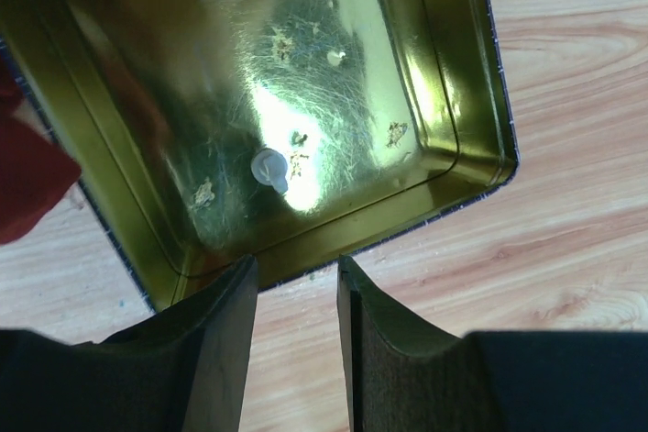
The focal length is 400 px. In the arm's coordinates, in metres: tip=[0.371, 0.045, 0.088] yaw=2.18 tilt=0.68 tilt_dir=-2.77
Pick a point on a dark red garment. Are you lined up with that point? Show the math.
Dark red garment: at (1, 175)
Spot straight below the gripper: (279, 225)
Offset right in the picture ≈ -0.083 m
Offset up in the picture ≈ 0.038 m
Picture right, in the arm's axes = (cos(yaw), sin(yaw)) = (cos(2.18), sin(2.18)) = (-0.572, 0.820)
Picture up, in the arm's axes = (-sin(yaw), cos(yaw)) = (-0.820, -0.572)
Move = offset right · picture right + offset up · picture up = -0.083 · (-0.572, 0.820) + 0.038 · (-0.820, -0.572) = (0.016, -0.090) m
Goal = tip + move = (0.371, 0.045) + (0.016, -0.090) = (0.387, -0.045) m
Length of the move = √(0.016² + (-0.090)²) = 0.091 m
Lined up (within 0.02 m)? 0.091 ≥ 0.02, so no
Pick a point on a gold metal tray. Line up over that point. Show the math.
Gold metal tray: at (174, 83)
Spot straight below the gripper: (279, 225)
Offset right in the picture ≈ -0.049 m
Offset up in the picture ≈ 0.072 m
Picture right, in the arm's axes = (cos(yaw), sin(yaw)) = (cos(2.18), sin(2.18)) = (-0.572, 0.820)
Picture up, in the arm's axes = (-sin(yaw), cos(yaw)) = (-0.820, -0.572)
Move = offset right · picture right + offset up · picture up = -0.049 · (-0.572, 0.820) + 0.072 · (-0.820, -0.572) = (-0.031, -0.081) m
Goal = tip + move = (0.371, 0.045) + (-0.031, -0.081) = (0.340, -0.036) m
Length of the move = √((-0.031)² + (-0.081)²) = 0.087 m
Lined up already (within 0.02 m)? 0.087 ≥ 0.02, so no
